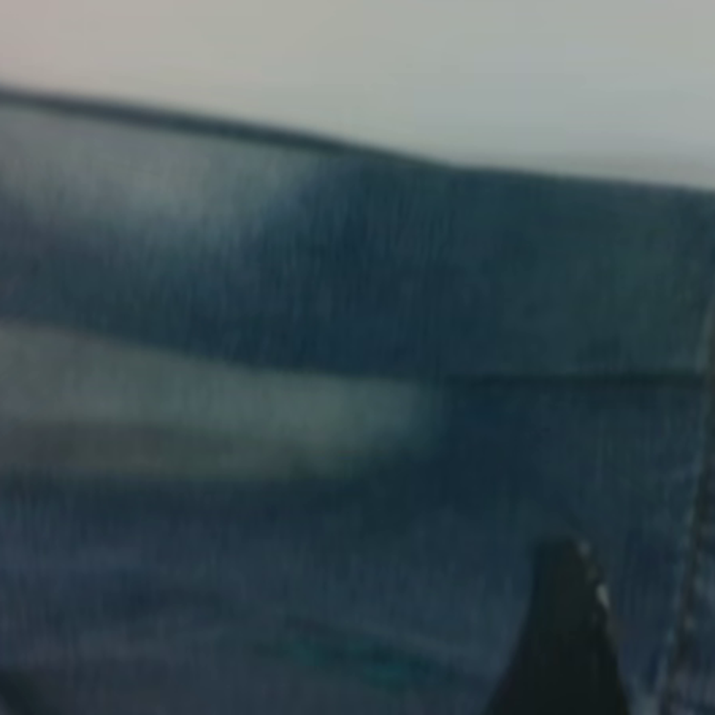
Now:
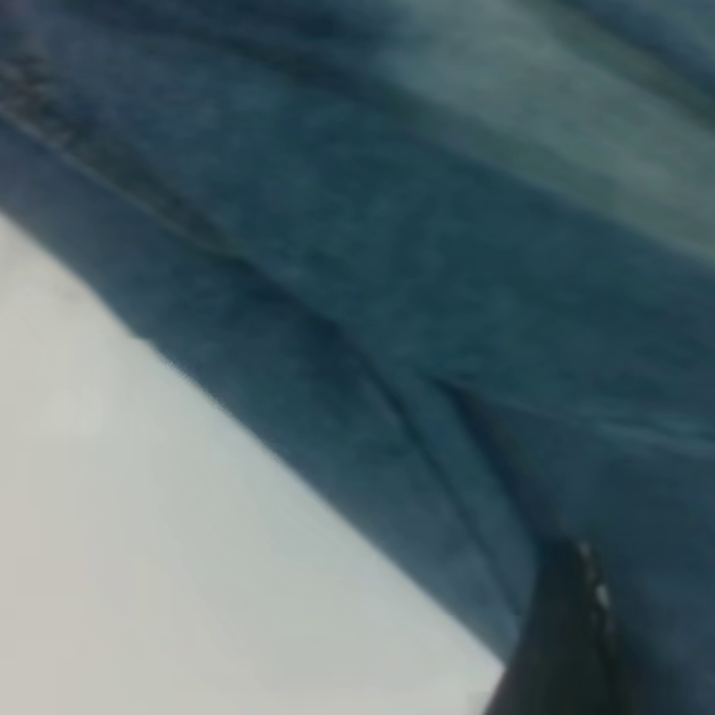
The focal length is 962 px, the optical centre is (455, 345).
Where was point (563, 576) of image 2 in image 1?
on the gripper
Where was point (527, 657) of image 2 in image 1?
on the gripper
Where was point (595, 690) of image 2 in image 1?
on the gripper
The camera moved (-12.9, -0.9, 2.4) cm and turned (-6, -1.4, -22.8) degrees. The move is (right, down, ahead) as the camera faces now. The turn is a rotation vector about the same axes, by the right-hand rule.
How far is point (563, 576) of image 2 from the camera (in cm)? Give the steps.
In image 1: it moves with the camera, so can't triangulate
Estimated depth ≈ 11.1 cm
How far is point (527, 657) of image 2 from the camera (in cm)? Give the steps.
In image 1: it moves with the camera, so can't triangulate
Estimated depth ≈ 9.6 cm
